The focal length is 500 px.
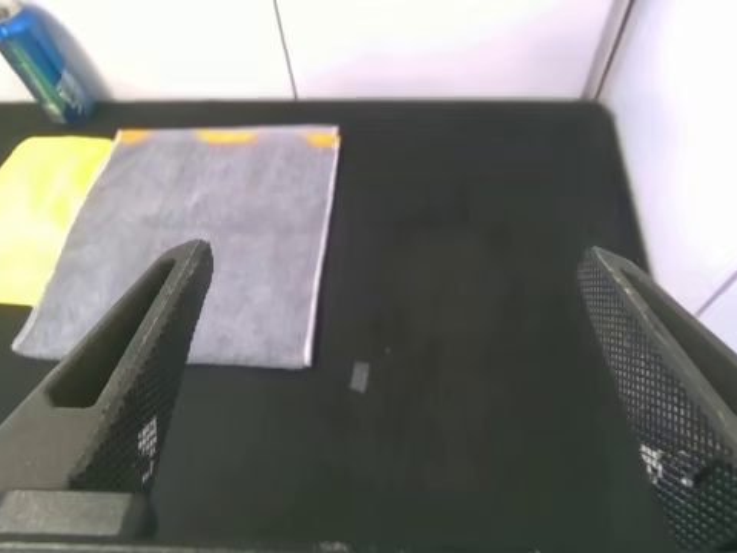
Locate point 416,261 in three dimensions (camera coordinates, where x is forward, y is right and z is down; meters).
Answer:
(0.560, 0.054, -0.016)

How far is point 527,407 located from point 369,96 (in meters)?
0.497

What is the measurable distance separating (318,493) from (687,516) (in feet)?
1.261

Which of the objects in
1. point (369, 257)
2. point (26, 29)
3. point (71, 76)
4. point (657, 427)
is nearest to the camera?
point (657, 427)

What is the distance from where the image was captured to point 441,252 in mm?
564

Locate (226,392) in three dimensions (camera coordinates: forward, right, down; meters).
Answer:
(0.487, -0.141, 0.115)

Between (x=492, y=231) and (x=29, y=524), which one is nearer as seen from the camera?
(x=29, y=524)

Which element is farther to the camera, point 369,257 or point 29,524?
point 369,257

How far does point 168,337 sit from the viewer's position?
0.097 metres

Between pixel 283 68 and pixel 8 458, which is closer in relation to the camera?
pixel 8 458

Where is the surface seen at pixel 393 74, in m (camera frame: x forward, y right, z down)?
(0.706, 0.035, -0.285)

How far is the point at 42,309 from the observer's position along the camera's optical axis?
55.1 cm

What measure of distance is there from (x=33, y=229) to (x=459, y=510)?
23.71 inches

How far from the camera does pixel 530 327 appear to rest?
505 mm

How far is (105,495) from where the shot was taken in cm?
6.3

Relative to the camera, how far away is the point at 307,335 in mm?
509

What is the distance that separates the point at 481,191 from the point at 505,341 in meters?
0.203

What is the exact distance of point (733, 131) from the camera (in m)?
0.416

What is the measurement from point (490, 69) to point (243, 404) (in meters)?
0.543

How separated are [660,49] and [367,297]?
1.338 feet

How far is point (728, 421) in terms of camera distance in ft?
0.260

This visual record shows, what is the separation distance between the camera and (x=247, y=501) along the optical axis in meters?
0.428

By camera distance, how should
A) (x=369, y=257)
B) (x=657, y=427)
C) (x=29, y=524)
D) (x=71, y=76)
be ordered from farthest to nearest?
(x=71, y=76) → (x=369, y=257) → (x=657, y=427) → (x=29, y=524)
